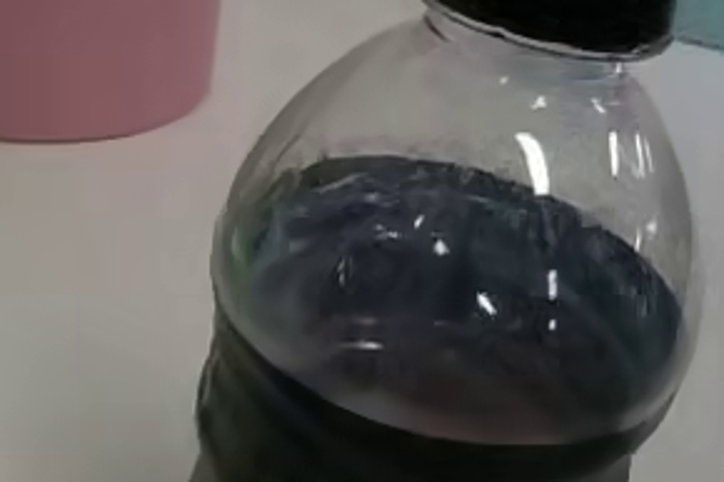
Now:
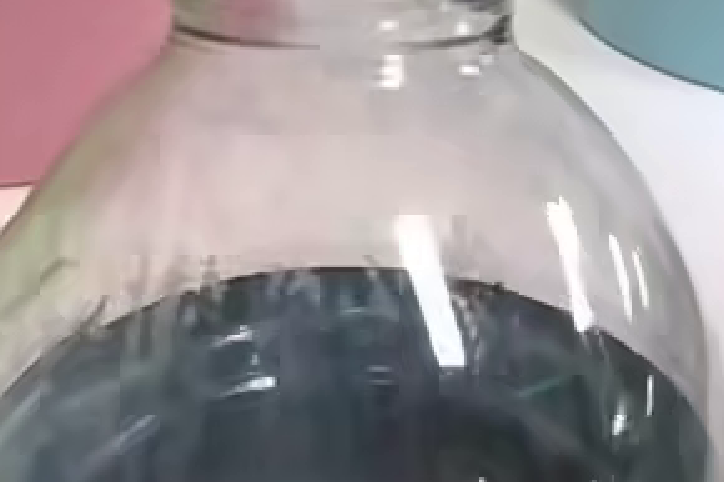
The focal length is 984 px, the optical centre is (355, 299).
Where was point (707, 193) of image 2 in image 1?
[701, 135]
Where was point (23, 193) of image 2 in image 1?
[109, 151]
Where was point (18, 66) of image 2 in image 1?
[105, 40]
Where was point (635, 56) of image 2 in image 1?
hidden
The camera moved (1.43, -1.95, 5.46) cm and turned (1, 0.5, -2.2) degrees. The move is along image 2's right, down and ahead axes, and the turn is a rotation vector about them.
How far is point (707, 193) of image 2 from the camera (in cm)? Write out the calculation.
Same point in image 1: (701, 135)
Lens distortion: small
With the camera's turn undone = (701, 135) rotated by (-1, -0.5, 2.2) degrees = (696, 166)
Shift in y = 166 - 193 = -27 px
Pixels from centre = 166 - 299 = -133 px
Depth = (focal length * move down - pixels from centre * move ahead) / shift = (984 * (-1.95) - (-133) * 5.46) / (-27) = (-1918.8 - (-726.18)) / (-27) = -1192.62 / (-27) = 44.2 cm
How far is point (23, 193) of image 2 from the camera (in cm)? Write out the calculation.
Same point in image 1: (109, 151)
Lens distortion: small
With the camera's turn undone = (109, 151) rotated by (-1, -0.5, 2.2) degrees = (106, 159)
Shift in x = 106 - 23 = 83 px
Pixels from centre = 106 - 355 = -249 px
Depth = (focal length * move right - pixels from centre * move ahead) / shift = (984 * 1.43 - (-249) * 5.46) / 83 = (1407.12 - (-1359.54)) / 83 = 2766.66 / 83 = 33.3 cm
